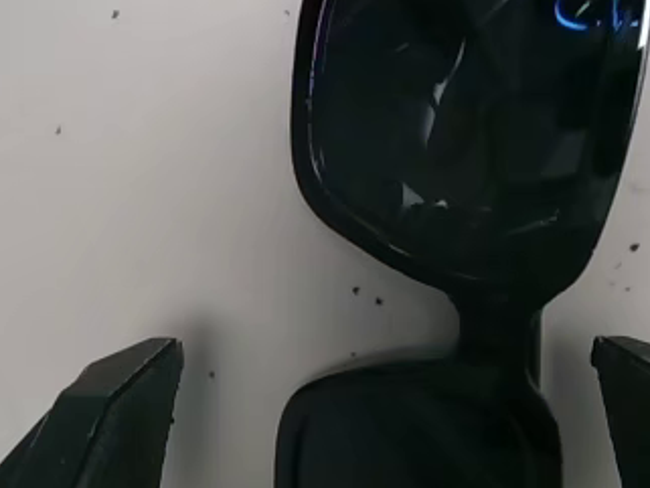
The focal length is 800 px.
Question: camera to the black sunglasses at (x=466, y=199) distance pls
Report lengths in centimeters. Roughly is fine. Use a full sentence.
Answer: Measured from the camera, the black sunglasses at (x=466, y=199) is 12 centimeters away.

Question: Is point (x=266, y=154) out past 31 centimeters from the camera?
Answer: no

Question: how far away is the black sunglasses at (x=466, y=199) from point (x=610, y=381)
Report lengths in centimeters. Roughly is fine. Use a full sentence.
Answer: The distance of point (x=610, y=381) from the black sunglasses at (x=466, y=199) is about 3 centimeters.

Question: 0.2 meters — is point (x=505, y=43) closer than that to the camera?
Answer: yes

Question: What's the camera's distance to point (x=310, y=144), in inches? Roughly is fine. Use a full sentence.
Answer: Point (x=310, y=144) lies at roughly 5 inches from the camera.

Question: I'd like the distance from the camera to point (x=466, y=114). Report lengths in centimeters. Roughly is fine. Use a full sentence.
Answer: Measured from the camera, point (x=466, y=114) is 12 centimeters away.

